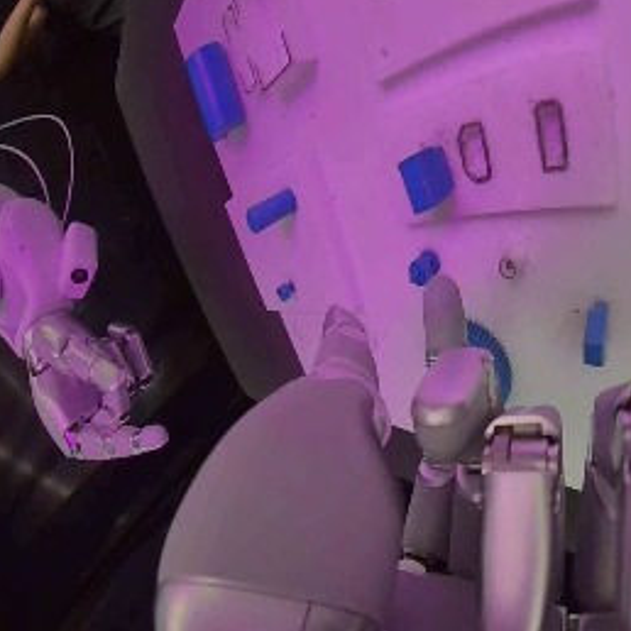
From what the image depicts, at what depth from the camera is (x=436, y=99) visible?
0.468ft

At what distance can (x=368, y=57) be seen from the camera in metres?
0.161

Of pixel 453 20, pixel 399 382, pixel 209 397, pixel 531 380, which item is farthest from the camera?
pixel 209 397

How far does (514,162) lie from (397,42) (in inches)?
2.97

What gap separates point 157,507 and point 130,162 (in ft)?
2.882

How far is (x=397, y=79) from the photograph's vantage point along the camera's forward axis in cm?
16.0

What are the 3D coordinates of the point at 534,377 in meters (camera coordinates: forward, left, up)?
(0.165, -0.129, -0.027)

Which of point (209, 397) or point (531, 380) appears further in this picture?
point (209, 397)

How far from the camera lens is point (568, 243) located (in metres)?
0.124

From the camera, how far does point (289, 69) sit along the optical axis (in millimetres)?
190

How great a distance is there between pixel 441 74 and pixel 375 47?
38 millimetres

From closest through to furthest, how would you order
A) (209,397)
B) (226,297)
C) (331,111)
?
(331,111) → (226,297) → (209,397)

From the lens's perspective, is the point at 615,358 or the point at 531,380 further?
the point at 531,380

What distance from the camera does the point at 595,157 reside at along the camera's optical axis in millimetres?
97

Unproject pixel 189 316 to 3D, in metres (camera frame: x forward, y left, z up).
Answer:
(1.168, 0.453, 0.006)

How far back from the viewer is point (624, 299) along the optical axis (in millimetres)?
108

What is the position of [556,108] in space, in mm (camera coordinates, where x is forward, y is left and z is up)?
(102, -91, 72)

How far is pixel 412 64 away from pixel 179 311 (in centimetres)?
114.4

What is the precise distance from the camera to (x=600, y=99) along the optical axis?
0.087 m

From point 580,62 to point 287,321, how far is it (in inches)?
12.87

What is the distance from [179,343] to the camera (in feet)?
3.878

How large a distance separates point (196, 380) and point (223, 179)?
39.24 inches

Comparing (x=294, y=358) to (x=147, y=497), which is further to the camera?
(x=147, y=497)
